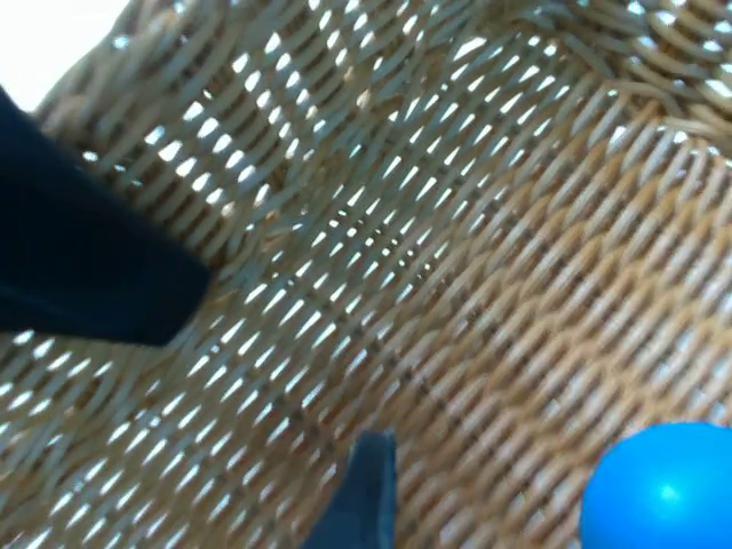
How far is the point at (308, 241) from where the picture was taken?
20.0 cm
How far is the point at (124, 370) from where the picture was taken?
18.1 cm
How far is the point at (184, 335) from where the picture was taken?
18.8 cm
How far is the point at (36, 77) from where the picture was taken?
28.9 cm
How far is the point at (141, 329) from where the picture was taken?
15.4 cm
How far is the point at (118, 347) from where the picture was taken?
17.9 cm
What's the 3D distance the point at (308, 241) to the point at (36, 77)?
16.6 cm
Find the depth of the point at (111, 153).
15.0 cm
